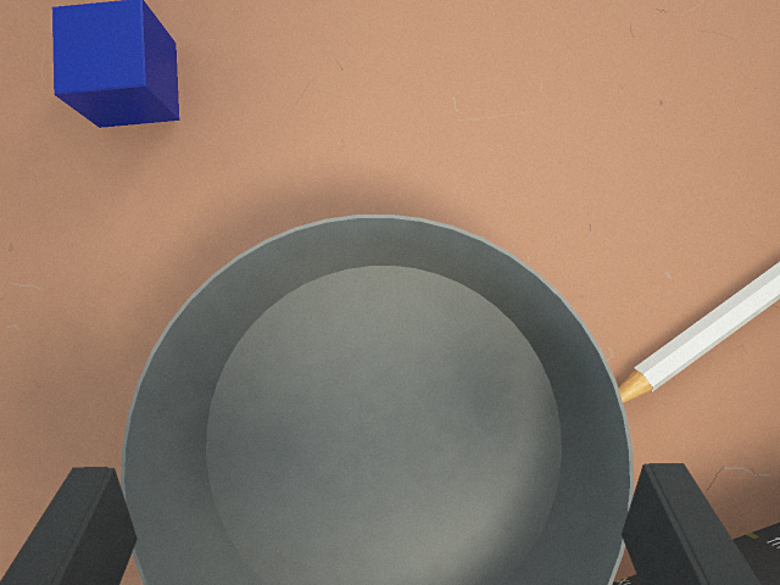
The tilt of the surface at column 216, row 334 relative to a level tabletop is 79°.
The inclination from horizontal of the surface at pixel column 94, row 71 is 0°.
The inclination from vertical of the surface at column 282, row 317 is 90°.
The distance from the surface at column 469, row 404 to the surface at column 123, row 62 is 17.1 cm.
